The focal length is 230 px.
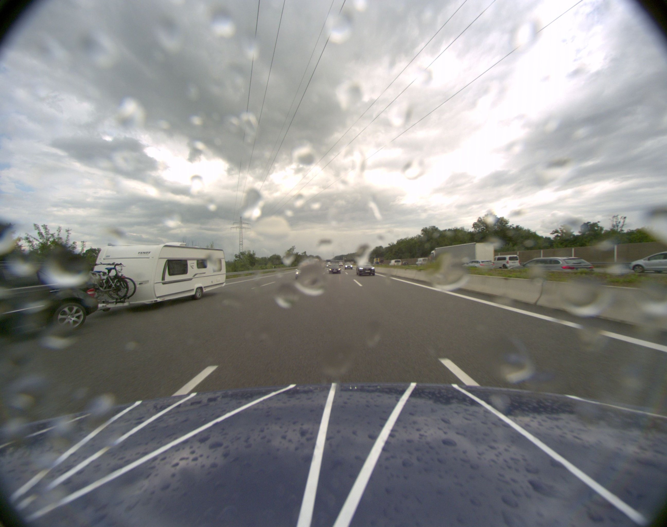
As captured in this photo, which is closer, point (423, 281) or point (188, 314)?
point (188, 314)

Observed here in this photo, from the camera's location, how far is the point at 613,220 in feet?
110

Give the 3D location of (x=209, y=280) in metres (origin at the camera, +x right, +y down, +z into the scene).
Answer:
(-6.43, 0.72, 12.00)

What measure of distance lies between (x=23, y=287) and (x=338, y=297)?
30.8 ft

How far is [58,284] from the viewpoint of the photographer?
578cm

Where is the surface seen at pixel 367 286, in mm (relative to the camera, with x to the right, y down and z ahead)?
(2297, 1395, 16270)

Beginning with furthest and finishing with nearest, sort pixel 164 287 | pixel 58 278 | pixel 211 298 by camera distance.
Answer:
pixel 211 298
pixel 164 287
pixel 58 278

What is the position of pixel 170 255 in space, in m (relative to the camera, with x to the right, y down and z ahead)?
(-6.50, -0.43, 9.28)

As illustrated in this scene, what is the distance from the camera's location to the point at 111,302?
8.03m

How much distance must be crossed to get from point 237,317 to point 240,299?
4.58 metres

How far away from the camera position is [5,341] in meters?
4.83

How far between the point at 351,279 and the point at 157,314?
16.3m

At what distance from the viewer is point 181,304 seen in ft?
34.9

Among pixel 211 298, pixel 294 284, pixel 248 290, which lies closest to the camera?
pixel 211 298

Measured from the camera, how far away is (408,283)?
56.2ft

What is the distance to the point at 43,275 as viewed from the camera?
5580 millimetres

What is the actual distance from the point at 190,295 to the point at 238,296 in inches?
98.4

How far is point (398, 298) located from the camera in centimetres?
1045

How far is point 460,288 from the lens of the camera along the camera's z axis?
12.3 meters

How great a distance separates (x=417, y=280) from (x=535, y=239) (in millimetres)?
55037

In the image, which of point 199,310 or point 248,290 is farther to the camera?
point 248,290

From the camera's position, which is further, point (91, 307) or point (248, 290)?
point (248, 290)

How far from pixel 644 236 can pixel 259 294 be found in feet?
195
